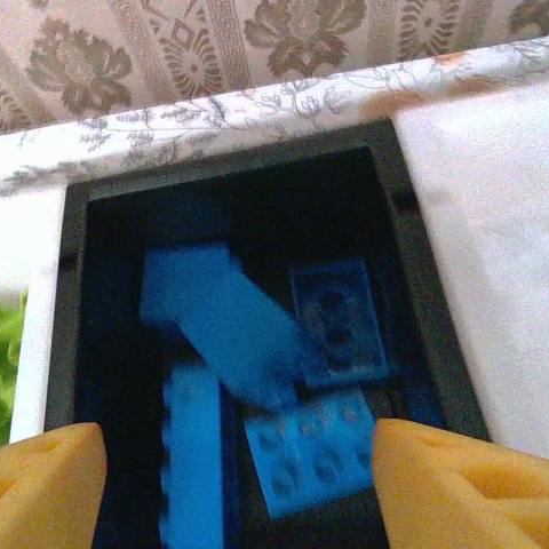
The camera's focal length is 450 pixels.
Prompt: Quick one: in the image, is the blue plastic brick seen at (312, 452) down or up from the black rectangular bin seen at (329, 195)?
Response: down

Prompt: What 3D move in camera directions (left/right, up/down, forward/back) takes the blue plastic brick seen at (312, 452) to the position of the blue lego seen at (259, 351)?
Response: left by 0.8 inches, up by 1.4 inches, forward by 0.0 inches

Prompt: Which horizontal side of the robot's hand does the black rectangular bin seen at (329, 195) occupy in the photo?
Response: right

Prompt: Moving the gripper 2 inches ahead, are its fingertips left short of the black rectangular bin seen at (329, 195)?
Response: yes

